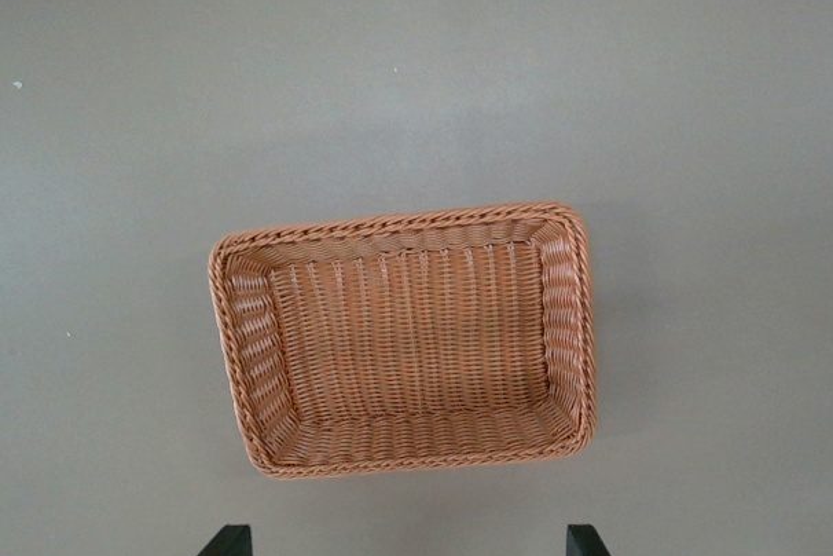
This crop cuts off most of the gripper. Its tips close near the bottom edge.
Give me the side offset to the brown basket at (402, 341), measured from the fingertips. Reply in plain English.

The lateral move that lines the hand up with the brown basket at (402, 341) is 3.4 cm left.

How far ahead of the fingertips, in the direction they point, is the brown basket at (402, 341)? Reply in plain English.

The gripper's remaining advance to be level with the brown basket at (402, 341) is 38.7 cm.

